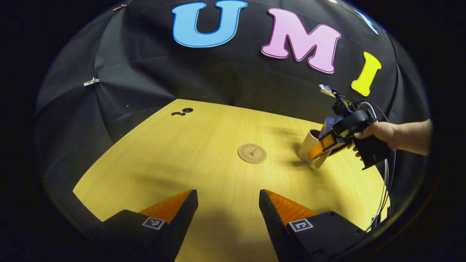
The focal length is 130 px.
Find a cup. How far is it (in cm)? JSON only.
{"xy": [307, 144], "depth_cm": 36.9}
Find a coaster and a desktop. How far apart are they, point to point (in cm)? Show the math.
Coaster: pixel (252, 153), depth ≈ 40.0 cm
Desktop: pixel (198, 155), depth ≈ 36.3 cm
Offset in the image plane ≈ 15.6 cm
Depth offset = 40.0 - 36.3 = 3.7 cm
Straight-line distance = √(offset in the image plane² + depth offset²) = √(15.6² + 3.7²) = 16.0 cm
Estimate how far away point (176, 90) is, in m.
0.659
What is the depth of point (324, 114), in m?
0.614
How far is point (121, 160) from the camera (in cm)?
28.8
